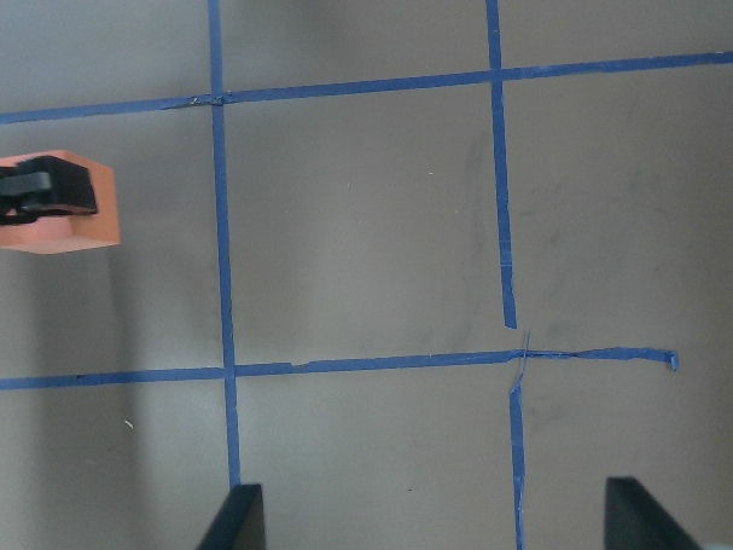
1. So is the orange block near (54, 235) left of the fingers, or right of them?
left
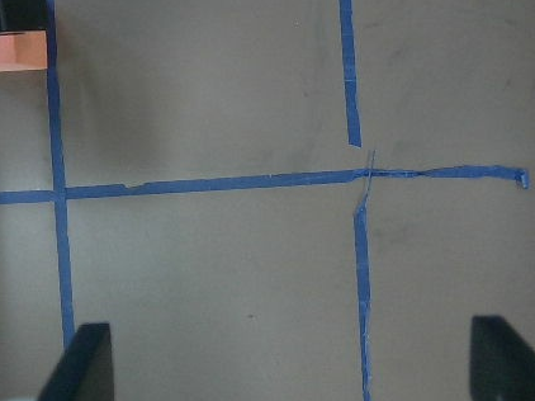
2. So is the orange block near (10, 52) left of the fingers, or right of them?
left
